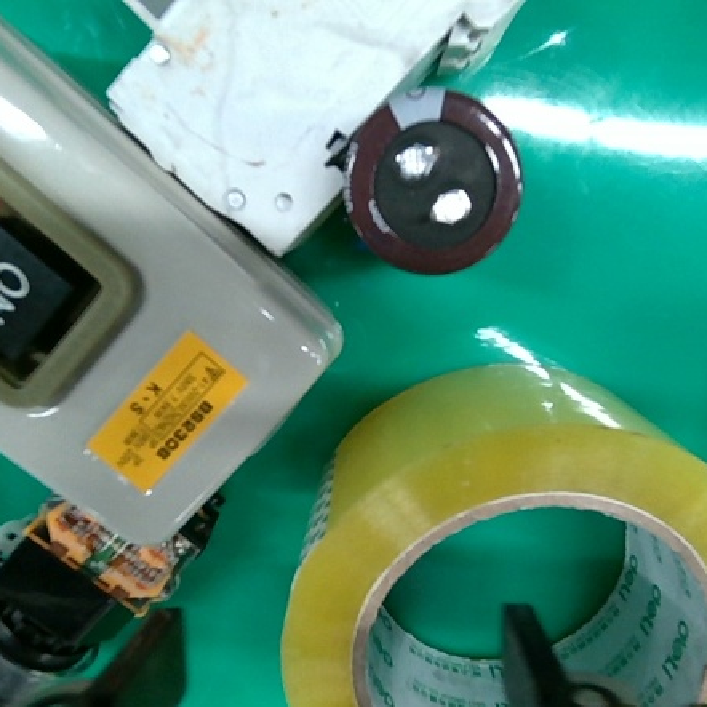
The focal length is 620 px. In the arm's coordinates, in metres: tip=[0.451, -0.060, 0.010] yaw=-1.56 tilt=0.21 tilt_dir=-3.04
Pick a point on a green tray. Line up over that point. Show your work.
Green tray: at (635, 210)
Spot straight below the gripper: (345, 625)
Gap right in the picture ≈ 0.075 m
Gap up in the picture ≈ 0.105 m
Picture right, in the arm's axes = (cos(yaw), sin(yaw)) = (cos(-1.56), sin(-1.56)) = (0.011, -1.000)
Picture up, in the arm's axes = (-sin(yaw), cos(yaw)) = (1.000, 0.011)
Move = gap right × picture right + gap up × picture up = 0.075 × (0.011, -1.000) + 0.105 × (1.000, 0.011) = (0.106, -0.074) m
New position = tip + move = (0.451, -0.060) + (0.106, -0.074) = (0.557, -0.134) m
Length of the move = √(0.106² + (-0.074)²) = 0.129 m
Lined up to begin with (within 0.02 m)? 0.129 ≥ 0.02, so no
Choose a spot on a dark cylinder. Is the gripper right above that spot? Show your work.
Dark cylinder: at (435, 162)
Spot straight below the gripper: (345, 625)
Gap right in the picture ≈ 0.020 m
Gap up in the picture ≈ 0.114 m
Picture right, in the arm's axes = (cos(yaw), sin(yaw)) = (cos(-1.56), sin(-1.56)) = (0.011, -1.000)
Picture up, in the arm's axes = (-sin(yaw), cos(yaw)) = (1.000, 0.011)
Move = gap right × picture right + gap up × picture up = 0.020 × (0.011, -1.000) + 0.114 × (1.000, 0.011) = (0.114, -0.019) m
New position = tip + move = (0.451, -0.060) + (0.114, -0.019) = (0.565, -0.079) m
Length of the move = √(0.114² + (-0.019)²) = 0.116 m
Lined up (within 0.02 m)? 0.116 ≥ 0.02, so no
